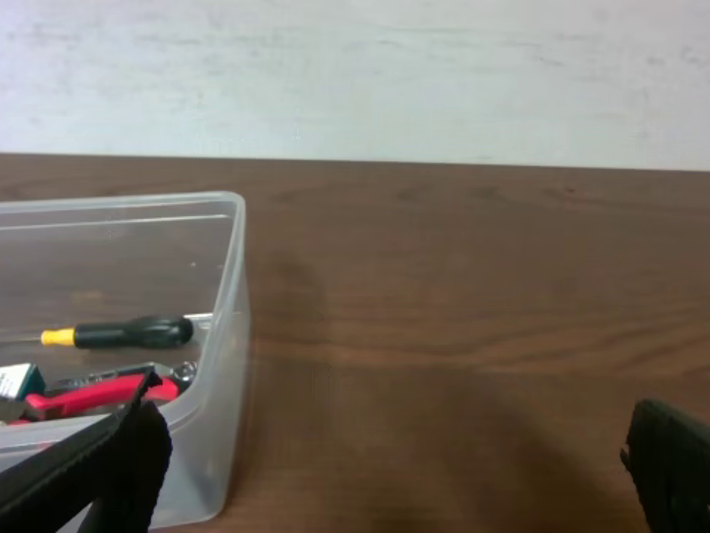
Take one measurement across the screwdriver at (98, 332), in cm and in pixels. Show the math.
Real span ≈ 10.2 cm
Endpoints: (43, 332), (193, 332)
Span in pixels = 193 - 43 = 150 px
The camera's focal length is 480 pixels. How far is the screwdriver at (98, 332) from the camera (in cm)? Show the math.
Depth = focal length * real span / span in pixels = 480 * 10.2 / 150 = 32.6 cm
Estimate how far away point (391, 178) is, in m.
0.575
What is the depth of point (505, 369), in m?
0.327
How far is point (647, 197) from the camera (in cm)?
54.5
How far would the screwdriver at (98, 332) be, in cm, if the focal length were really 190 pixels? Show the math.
Depth = focal length * real span / span in pixels = 190 * 10.2 / 150 = 12.9 cm
